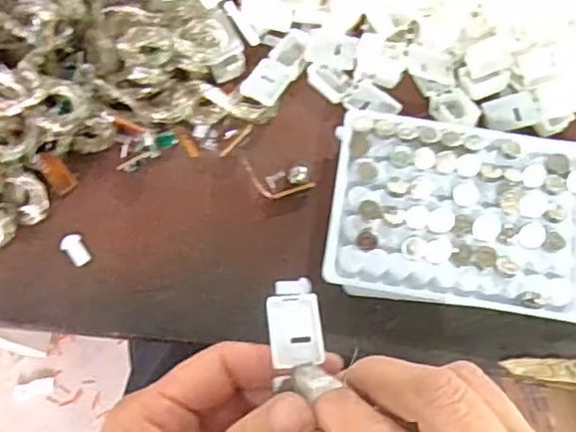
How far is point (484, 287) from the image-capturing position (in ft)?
0.999

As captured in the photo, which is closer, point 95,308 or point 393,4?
point 95,308

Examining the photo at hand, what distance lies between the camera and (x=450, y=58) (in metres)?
0.352

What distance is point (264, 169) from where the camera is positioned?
0.339m

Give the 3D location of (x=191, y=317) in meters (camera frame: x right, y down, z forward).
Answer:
(-0.049, 0.051, 0.313)

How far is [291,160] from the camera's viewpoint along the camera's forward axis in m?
0.342

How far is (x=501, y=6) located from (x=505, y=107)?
0.058m

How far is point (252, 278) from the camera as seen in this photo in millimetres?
322

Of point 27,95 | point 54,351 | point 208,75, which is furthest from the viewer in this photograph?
point 54,351

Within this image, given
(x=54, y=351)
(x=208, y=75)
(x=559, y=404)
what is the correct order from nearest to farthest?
(x=208, y=75), (x=559, y=404), (x=54, y=351)

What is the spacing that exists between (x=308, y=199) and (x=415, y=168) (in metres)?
0.059

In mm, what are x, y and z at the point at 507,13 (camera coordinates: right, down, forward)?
(125, -115, 348)

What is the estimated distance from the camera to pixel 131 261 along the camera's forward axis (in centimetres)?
32.0

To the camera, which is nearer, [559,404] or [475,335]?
[475,335]

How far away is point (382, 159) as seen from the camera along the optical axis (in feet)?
1.047

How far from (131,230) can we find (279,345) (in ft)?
0.421

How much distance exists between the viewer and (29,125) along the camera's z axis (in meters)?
0.321

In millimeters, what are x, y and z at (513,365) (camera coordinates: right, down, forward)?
(114, 75, 308)

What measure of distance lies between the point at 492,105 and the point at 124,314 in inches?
9.10

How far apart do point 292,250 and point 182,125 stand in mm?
93

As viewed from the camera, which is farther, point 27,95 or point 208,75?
point 208,75

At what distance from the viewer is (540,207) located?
0.314 meters

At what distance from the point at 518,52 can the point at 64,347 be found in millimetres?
902
